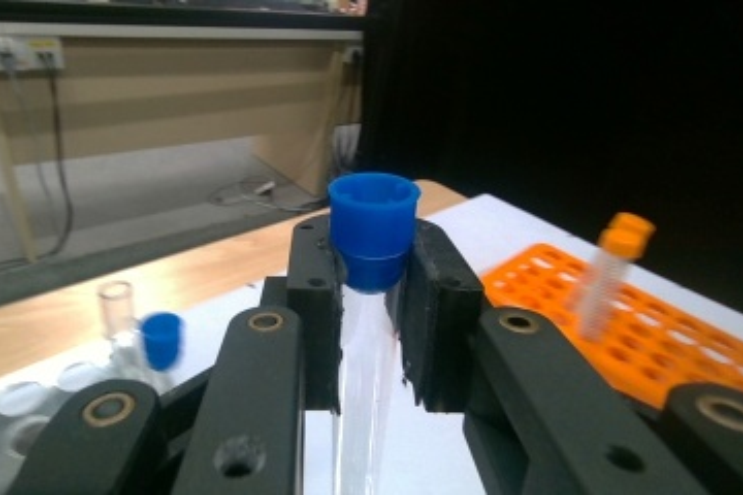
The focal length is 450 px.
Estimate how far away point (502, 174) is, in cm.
127.5
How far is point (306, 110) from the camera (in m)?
1.830
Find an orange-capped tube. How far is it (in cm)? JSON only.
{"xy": [607, 273], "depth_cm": 29.2}
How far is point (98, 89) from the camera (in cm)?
132.4
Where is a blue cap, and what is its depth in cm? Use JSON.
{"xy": [372, 232], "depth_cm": 8.7}
